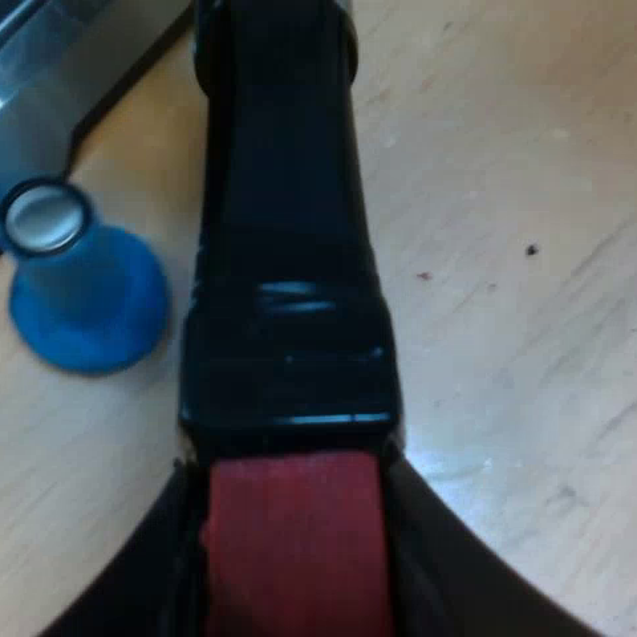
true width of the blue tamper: 46 mm
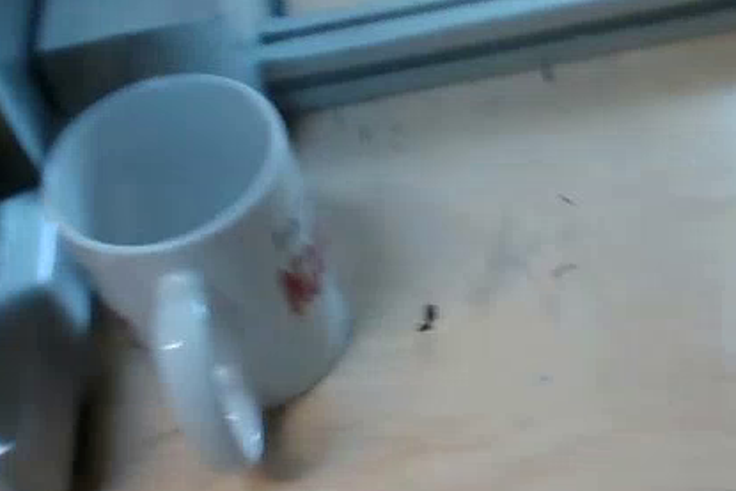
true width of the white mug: 72 mm
